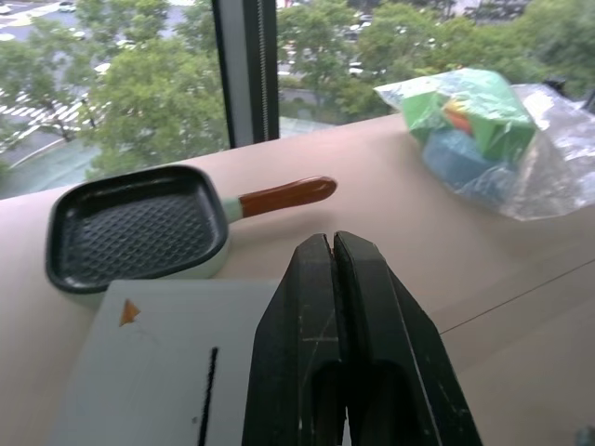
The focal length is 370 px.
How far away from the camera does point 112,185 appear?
394 mm

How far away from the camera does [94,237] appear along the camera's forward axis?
0.355 meters

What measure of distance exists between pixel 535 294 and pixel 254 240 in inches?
11.12

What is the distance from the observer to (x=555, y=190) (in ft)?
1.353

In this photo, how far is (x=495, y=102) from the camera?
0.448 meters

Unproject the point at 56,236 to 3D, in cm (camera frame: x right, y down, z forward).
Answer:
(-23.6, 1.3, 35.7)

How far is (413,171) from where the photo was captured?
0.471m

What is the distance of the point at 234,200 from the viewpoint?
14.72 inches

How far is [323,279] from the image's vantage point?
0.072 metres

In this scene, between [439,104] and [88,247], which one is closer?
[88,247]

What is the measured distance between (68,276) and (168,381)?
229 millimetres

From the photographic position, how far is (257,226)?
40.0 centimetres

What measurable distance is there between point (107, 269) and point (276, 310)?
0.305 m

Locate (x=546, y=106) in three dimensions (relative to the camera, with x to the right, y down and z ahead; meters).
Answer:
(0.306, -0.144, 0.447)

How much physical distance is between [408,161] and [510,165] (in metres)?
0.119

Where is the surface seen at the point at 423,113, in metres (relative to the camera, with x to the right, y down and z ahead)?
(0.187, -0.163, 0.543)

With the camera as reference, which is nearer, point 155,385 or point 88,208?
point 155,385

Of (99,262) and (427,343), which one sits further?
(99,262)

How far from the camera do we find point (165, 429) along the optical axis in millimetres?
134

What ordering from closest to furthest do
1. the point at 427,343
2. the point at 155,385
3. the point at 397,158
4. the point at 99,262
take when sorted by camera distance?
the point at 427,343, the point at 155,385, the point at 99,262, the point at 397,158

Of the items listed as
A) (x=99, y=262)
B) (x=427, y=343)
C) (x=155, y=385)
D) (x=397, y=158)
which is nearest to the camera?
(x=427, y=343)

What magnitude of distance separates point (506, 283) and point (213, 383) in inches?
12.60

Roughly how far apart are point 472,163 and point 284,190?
25.3 cm
